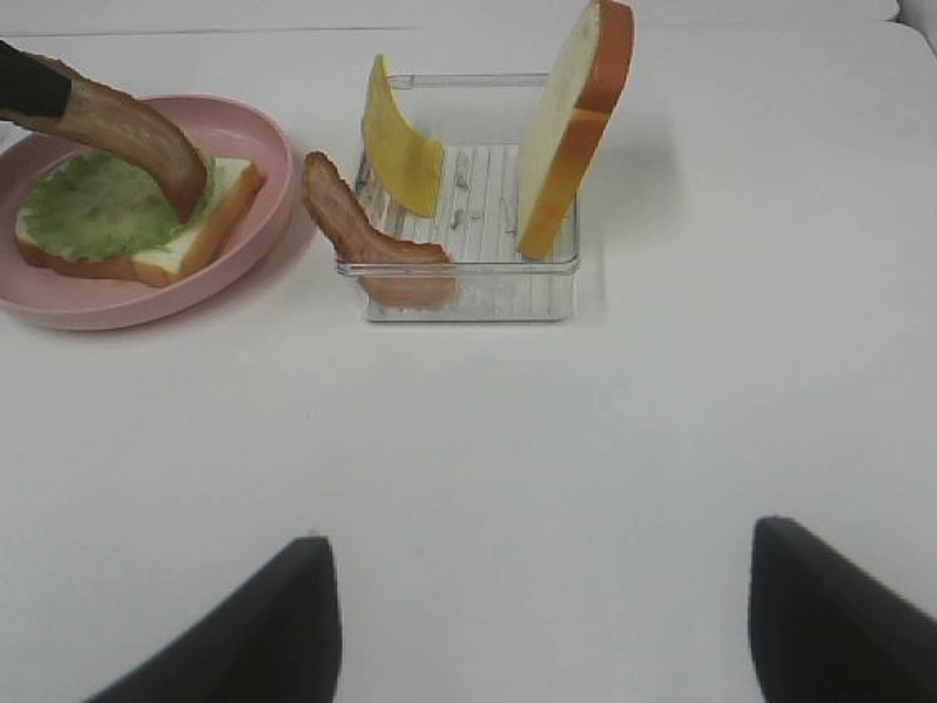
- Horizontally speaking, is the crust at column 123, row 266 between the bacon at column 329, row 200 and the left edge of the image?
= yes
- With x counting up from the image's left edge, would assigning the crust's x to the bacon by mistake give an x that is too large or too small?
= too small
